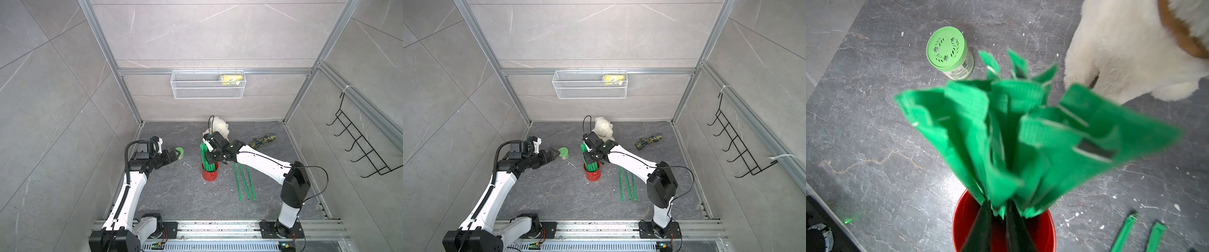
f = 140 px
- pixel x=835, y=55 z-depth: 34.1 cm
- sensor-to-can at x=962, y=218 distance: 14.2 cm
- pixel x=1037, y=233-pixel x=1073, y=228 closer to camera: pixel x=1037, y=233
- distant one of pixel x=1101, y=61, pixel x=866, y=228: pixel x=866, y=228
